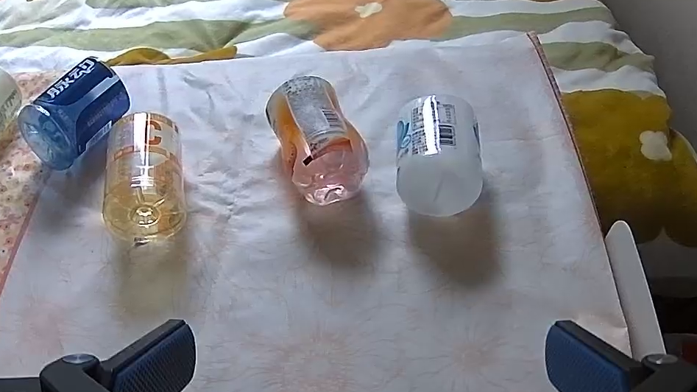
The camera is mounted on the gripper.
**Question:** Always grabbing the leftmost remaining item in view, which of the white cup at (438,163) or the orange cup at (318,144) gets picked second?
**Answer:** the white cup

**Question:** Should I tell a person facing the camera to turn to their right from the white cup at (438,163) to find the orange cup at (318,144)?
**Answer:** yes

